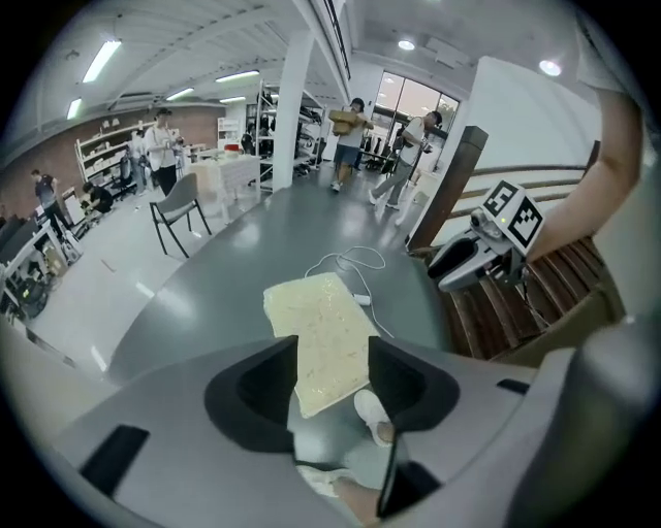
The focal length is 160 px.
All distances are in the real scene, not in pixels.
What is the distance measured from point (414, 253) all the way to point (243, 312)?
157.4 cm

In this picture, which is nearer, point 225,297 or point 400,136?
point 225,297

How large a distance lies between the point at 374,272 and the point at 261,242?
3.156ft

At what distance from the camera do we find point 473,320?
2.727ft

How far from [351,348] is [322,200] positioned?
84.66 inches

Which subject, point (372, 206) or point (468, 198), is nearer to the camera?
point (468, 198)

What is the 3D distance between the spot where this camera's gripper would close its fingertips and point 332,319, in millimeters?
311

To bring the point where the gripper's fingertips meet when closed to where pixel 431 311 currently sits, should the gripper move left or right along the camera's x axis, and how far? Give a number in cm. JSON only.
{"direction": "right", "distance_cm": 74.0}

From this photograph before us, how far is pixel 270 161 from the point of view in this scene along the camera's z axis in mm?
2330

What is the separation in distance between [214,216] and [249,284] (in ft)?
5.761

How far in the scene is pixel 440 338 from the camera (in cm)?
87.6

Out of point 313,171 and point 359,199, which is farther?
point 313,171

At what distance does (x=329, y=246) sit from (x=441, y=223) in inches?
42.65

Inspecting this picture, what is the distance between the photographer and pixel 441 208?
1.202m

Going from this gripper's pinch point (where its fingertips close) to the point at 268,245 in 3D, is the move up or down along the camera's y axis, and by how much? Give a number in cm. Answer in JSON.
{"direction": "up", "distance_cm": 19.8}

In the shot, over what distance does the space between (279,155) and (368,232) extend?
1.723 m

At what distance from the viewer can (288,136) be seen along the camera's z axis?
177.7cm

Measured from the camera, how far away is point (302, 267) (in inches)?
44.05

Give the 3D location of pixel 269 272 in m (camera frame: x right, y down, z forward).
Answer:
(-0.430, 0.063, 1.019)

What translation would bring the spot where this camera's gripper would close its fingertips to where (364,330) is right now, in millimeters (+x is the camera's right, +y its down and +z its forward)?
(78, 127, 286)

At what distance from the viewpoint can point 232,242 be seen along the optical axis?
1158mm

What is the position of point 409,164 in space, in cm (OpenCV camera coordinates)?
(112.2, -144.5, 190.9)

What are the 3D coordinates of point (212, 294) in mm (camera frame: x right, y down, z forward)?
(-708, 183, 782)

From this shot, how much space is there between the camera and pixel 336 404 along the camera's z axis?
0.548 m

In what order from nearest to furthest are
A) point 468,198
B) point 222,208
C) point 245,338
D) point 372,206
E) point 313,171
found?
1. point 245,338
2. point 468,198
3. point 222,208
4. point 372,206
5. point 313,171

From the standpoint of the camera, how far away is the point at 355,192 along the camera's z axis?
2856mm

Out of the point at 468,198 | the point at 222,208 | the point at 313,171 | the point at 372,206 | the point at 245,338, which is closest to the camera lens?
the point at 245,338
